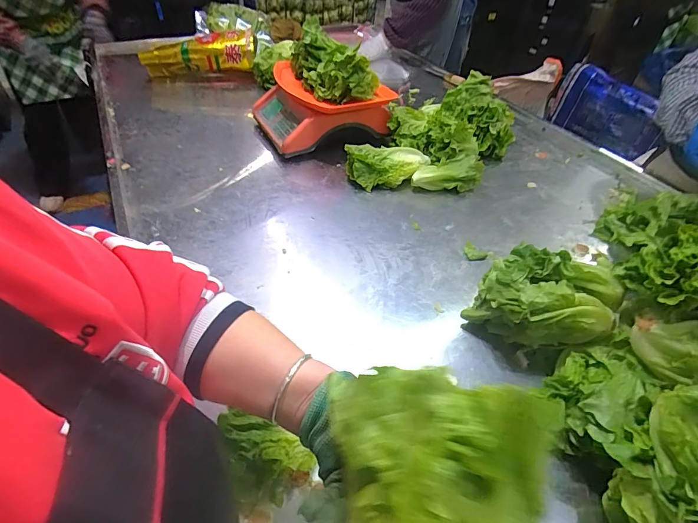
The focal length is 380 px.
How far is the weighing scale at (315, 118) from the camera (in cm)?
94.0
